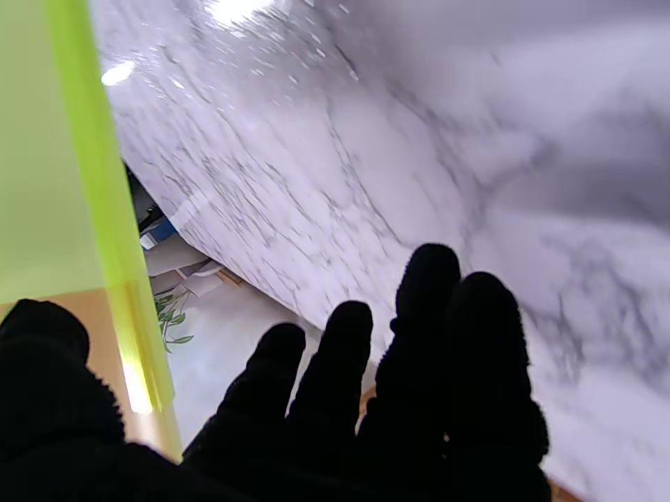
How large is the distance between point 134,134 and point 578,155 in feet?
2.073

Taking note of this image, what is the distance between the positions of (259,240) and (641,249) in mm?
409

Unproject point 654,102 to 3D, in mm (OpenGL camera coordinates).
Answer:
(98, 46, -132)

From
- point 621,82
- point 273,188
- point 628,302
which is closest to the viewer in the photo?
point 621,82

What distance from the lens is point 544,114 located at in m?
0.157

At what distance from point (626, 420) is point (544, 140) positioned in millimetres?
187

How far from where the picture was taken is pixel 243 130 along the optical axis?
330 mm

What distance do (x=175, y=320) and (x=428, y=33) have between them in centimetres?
67.7

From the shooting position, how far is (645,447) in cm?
24.7

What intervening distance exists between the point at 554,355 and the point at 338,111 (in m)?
0.197

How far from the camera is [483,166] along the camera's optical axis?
19.1 centimetres

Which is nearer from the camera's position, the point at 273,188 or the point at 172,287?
the point at 273,188

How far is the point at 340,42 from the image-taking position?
19.7 centimetres

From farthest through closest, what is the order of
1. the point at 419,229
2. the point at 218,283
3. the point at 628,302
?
the point at 218,283 → the point at 419,229 → the point at 628,302

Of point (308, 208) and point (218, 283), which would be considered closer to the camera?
point (308, 208)

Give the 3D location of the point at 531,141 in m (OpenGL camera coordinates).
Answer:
(0.078, 0.044, -0.167)

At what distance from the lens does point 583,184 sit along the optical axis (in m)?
0.165

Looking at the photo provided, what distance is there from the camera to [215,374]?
0.648 m

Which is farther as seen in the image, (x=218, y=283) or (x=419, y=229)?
(x=218, y=283)

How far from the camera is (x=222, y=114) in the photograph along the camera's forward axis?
339 mm

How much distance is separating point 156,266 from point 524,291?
0.871 meters

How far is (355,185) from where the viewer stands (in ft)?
0.889

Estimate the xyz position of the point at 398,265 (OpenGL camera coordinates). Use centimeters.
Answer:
(4.8, -1.2, -30.6)
